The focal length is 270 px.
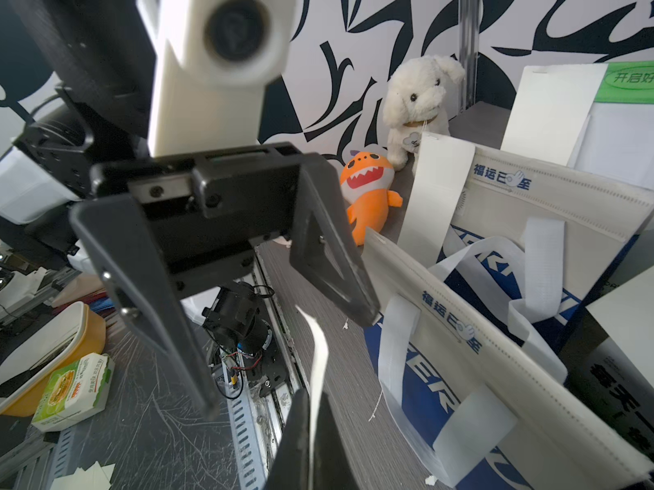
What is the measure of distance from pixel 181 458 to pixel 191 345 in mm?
492

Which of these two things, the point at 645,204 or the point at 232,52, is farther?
the point at 645,204

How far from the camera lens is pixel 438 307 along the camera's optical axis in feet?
0.655

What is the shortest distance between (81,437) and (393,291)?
0.684 metres

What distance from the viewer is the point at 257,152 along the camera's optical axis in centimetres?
14.7

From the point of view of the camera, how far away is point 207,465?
1.368 feet

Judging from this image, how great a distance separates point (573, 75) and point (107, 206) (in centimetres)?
42.0

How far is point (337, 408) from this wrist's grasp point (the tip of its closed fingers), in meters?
0.367

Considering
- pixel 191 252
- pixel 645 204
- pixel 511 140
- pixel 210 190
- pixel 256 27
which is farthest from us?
pixel 511 140

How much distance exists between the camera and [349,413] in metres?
0.403

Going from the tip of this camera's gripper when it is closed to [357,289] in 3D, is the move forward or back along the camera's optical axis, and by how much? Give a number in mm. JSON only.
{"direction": "forward", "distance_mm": 31}

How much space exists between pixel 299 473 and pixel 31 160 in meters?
0.287

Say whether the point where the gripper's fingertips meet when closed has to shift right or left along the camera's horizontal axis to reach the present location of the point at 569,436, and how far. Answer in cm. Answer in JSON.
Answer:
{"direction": "right", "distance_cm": 12.0}

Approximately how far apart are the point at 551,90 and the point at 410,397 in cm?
34.1

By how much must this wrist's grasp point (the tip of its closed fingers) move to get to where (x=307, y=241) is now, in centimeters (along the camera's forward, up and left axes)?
(6.7, 5.3, 1.0)

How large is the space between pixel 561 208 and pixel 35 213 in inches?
17.67

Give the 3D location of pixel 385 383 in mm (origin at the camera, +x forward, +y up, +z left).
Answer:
(260, -122, -54)

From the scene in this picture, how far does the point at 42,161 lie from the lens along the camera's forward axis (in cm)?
20.5

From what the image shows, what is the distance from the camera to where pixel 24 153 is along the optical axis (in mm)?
204

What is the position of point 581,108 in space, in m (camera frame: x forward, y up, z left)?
(0.297, 0.133, -0.267)

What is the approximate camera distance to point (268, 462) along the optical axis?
395mm

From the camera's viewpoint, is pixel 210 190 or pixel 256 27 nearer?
pixel 256 27

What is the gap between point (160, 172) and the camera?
0.413 feet

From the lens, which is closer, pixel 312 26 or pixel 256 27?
pixel 256 27

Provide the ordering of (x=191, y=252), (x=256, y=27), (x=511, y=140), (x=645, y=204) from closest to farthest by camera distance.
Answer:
(x=256, y=27) < (x=191, y=252) < (x=645, y=204) < (x=511, y=140)

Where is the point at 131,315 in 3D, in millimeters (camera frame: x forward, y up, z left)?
(119, -29, 87)

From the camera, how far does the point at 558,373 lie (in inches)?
6.54
